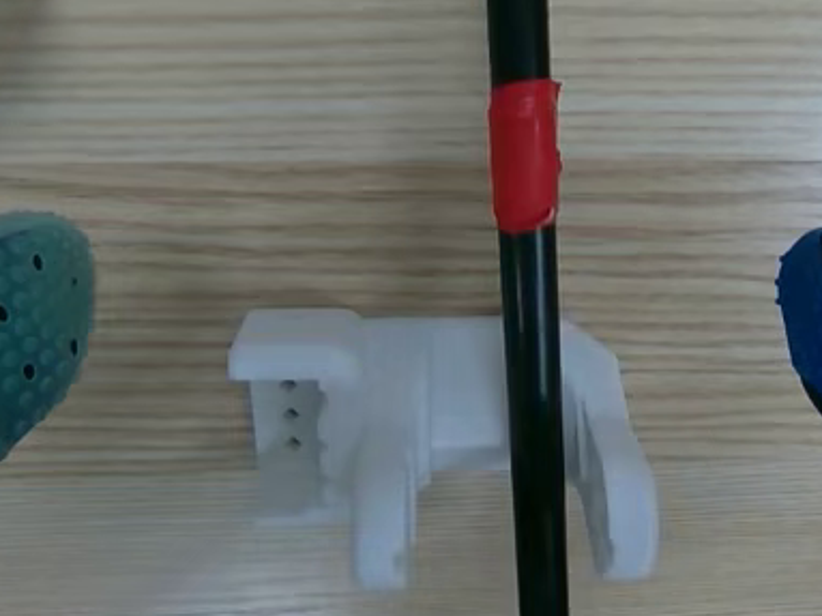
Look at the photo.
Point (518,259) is 0.032 meters above the tabletop.
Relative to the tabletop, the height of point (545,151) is 0.029 meters.
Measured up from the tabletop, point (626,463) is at 0.048 meters.
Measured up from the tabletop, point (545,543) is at 0.038 meters.
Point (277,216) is 0.000 meters above the tabletop.
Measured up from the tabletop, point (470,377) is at 0.017 meters.
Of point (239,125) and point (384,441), point (239,125) is lower.
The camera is 0.180 meters above the tabletop.
